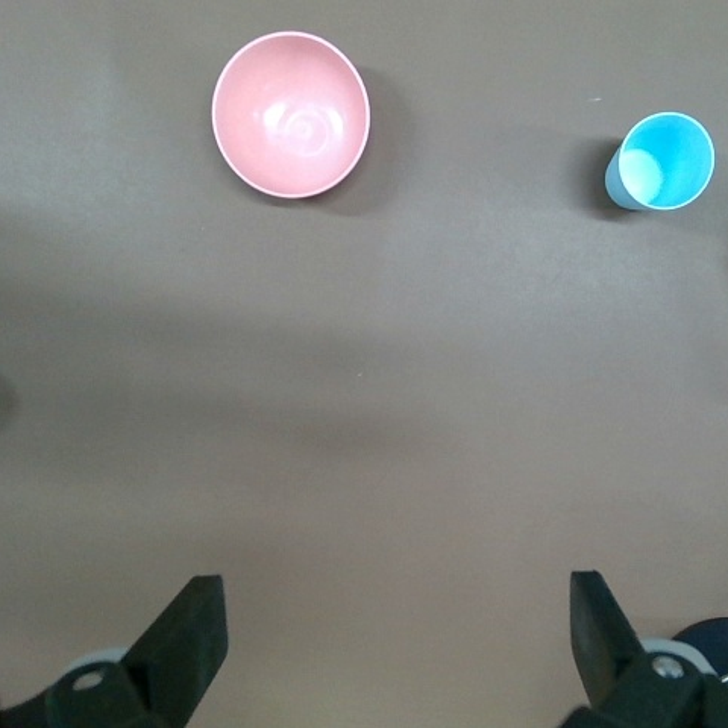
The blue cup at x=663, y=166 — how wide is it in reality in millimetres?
82 mm.

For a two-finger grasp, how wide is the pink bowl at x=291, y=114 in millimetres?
135 mm.

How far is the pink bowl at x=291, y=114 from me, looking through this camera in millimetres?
538 mm.

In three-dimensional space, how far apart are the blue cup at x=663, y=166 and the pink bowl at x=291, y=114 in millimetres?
346 mm.

